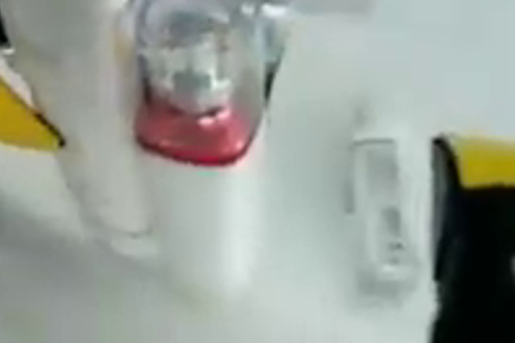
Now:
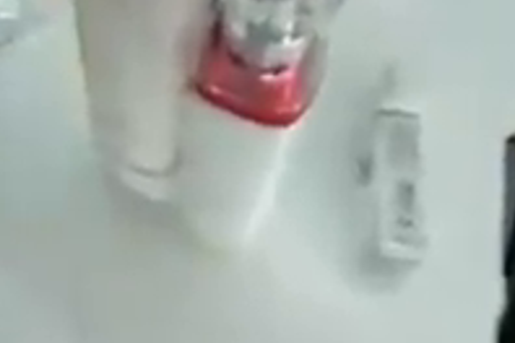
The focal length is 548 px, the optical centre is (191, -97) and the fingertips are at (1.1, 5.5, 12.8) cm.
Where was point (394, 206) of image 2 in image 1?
[381, 232]
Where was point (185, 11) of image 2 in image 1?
[114, 72]
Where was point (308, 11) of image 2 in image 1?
[226, 51]
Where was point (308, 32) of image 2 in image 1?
[232, 71]
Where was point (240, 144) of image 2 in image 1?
[196, 189]
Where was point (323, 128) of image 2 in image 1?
[303, 169]
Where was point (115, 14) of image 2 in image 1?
[58, 86]
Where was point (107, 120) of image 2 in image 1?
[81, 189]
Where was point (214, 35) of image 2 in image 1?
[146, 90]
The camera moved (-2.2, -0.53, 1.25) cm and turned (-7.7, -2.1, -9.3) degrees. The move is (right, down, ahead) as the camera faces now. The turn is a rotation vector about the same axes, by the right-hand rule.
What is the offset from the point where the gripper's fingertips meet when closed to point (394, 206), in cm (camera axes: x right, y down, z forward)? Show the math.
Same point in image 1: (381, 232)
Lens distortion: too large to triangulate
Estimated depth ≈ 20.9 cm
Right of the camera ≈ 9.2 cm
Down from the camera ≈ 13.8 cm
Offset = (right, down, depth) - fingertips = (9.2, 13.8, 20.9) - (1.1, 5.5, 12.8) = (8.1, 8.3, 8.1) cm
Would the fingertips close on that exact spot? no
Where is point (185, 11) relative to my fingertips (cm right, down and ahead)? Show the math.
Same point in image 1: (114, 72)
Lens distortion: too large to triangulate
Estimated depth ≈ 16.1 cm
Right of the camera = (x - centre x) × depth / focal length = (185 - 191) × 16.1 / 548 = -0.2 cm
Down from the camera = (y - centre y) × depth / focal length = (11 - (-97)) × 16.1 / 548 = 3.2 cm
Offset = (right, down, depth) - fingertips = (-0.2, 3.2, 16.1) - (1.1, 5.5, 12.8) = (-1.3, -2.3, 3.3) cm
Would the fingertips close on that exact spot? no
